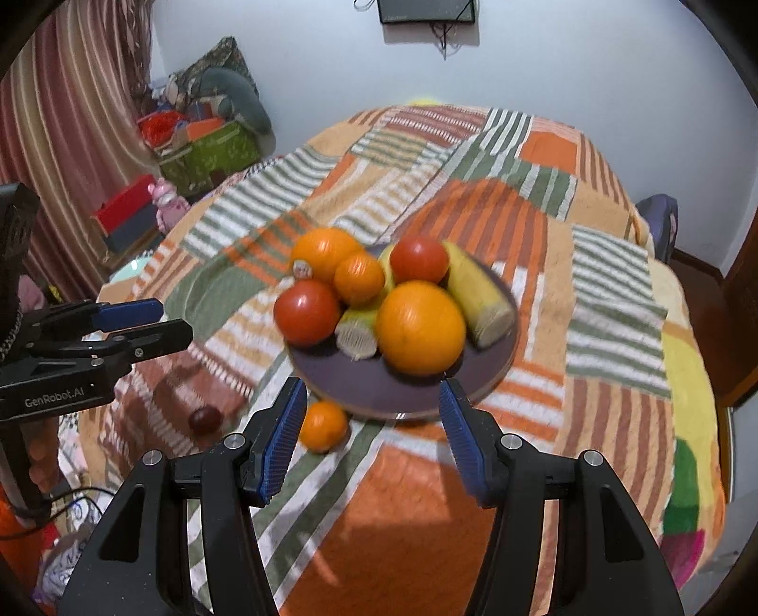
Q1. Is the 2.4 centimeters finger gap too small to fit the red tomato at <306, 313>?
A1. yes

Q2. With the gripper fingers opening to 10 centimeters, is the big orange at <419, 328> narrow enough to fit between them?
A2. yes

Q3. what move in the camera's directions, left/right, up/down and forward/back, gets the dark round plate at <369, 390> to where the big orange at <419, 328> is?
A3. 3.0 centimeters to the right, then 4.4 centimeters up, then 2.5 centimeters back

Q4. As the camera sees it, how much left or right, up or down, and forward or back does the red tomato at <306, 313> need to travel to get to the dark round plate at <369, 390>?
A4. 4.3 centimeters to the right, then 5.3 centimeters down, then 0.1 centimeters back

